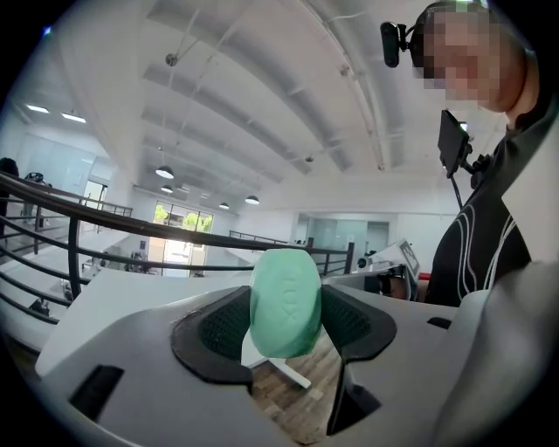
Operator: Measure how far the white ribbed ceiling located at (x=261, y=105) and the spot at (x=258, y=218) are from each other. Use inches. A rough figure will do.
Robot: 204 in
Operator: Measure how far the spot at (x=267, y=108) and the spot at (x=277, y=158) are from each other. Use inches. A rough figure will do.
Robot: 80 in
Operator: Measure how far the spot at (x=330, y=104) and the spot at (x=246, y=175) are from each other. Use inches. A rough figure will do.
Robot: 183 in
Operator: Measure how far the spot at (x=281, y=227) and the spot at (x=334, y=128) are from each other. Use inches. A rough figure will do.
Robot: 165 in
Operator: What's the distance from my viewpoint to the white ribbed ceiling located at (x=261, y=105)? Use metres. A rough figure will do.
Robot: 2.39 m
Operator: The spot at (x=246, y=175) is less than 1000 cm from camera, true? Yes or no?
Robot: yes
